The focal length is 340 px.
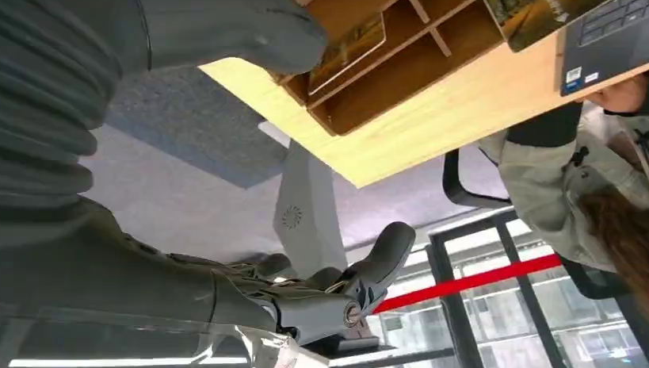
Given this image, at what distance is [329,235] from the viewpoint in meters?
1.33

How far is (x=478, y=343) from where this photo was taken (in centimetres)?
264.5

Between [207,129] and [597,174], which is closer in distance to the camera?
[597,174]

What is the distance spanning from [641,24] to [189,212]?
8.081ft

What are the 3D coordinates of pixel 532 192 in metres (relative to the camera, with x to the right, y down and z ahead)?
(0.493, 0.020, 0.806)

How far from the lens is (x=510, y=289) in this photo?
2642mm

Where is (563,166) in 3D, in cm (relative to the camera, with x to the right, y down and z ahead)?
(54.6, -3.9, 77.6)

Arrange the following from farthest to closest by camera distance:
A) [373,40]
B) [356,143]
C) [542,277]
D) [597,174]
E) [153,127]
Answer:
[542,277] > [153,127] > [597,174] > [356,143] > [373,40]

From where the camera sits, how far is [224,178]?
211.3 centimetres

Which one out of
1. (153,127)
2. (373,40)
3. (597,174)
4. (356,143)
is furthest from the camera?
(153,127)

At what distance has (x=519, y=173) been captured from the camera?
78.7 cm

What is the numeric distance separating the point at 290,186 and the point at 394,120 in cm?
95.3

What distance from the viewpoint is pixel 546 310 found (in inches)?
98.94

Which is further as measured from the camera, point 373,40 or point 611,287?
point 611,287

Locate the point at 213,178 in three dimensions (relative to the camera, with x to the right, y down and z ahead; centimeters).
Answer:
(-68.2, -3.1, 210.5)

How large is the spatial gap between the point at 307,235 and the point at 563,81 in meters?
0.97

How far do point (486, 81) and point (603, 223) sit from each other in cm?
55.7

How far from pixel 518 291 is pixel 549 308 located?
0.22 meters

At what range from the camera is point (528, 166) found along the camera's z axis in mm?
760

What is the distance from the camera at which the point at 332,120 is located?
270 mm

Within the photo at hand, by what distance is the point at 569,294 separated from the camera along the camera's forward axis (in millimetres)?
2477

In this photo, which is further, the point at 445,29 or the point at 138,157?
the point at 138,157

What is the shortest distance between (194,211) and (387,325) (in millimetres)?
2131
